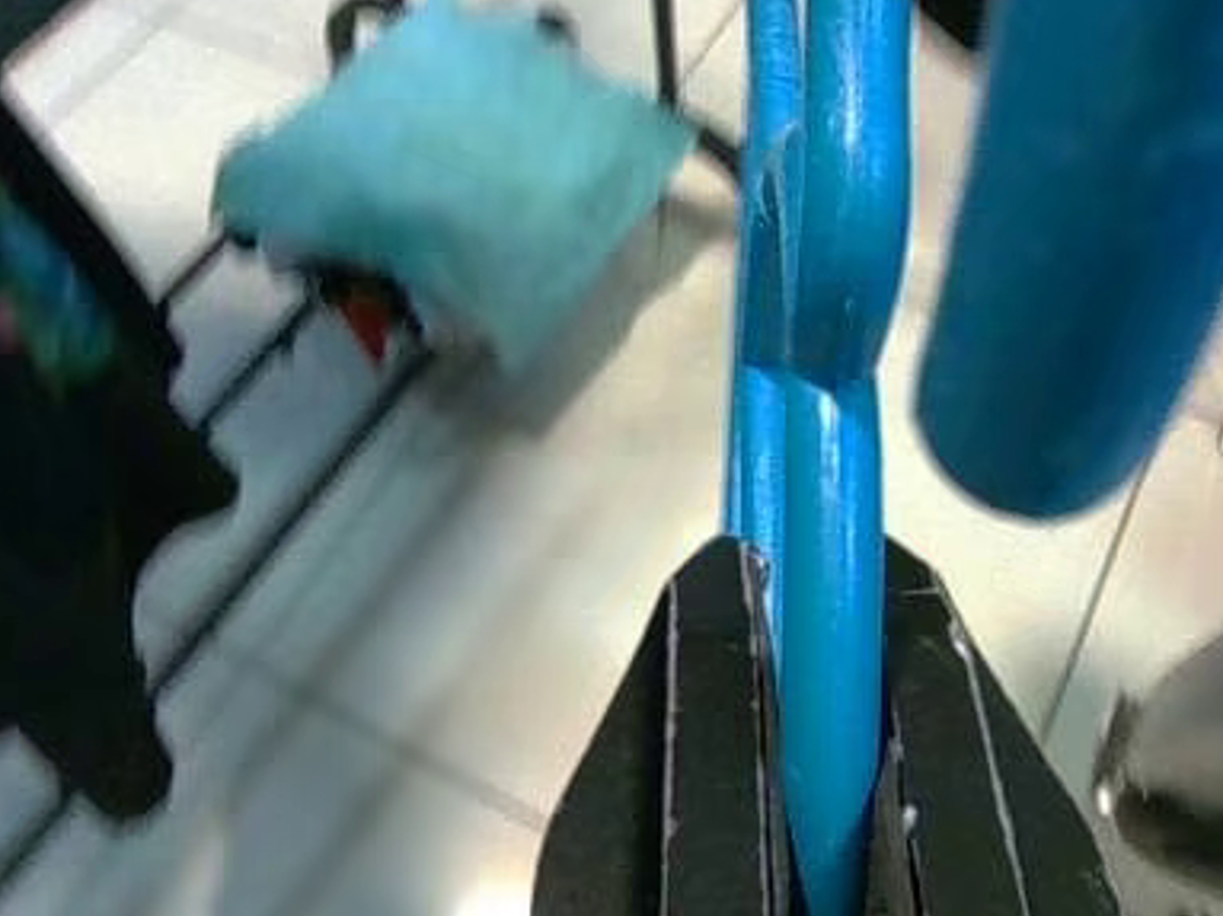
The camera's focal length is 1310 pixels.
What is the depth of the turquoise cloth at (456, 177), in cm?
99.9
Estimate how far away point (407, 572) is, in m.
1.010
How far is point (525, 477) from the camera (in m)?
1.057
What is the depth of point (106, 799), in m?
0.641
